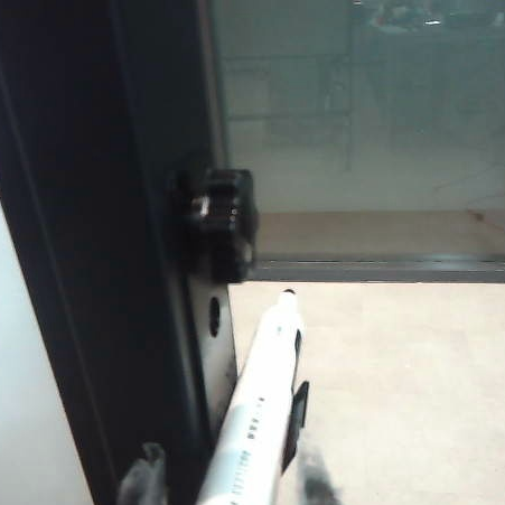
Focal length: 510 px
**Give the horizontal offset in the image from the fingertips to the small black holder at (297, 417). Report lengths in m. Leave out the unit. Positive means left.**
-0.013

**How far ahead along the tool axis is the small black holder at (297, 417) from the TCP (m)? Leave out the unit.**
0.021

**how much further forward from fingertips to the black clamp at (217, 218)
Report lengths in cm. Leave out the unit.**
1.8

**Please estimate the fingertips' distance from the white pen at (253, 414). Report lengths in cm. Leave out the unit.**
1.6

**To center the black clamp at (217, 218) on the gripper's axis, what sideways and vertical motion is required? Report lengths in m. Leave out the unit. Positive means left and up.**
0.002, 0.042

